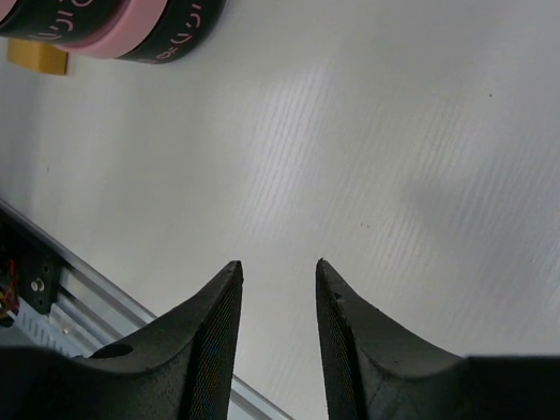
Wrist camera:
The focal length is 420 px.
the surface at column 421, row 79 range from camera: 22.6 cm.
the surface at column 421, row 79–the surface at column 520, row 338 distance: 14.8 cm.
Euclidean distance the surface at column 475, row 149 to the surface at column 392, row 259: 7.8 cm.
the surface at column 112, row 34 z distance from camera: 23.5 cm.
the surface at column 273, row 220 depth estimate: 28.6 cm.
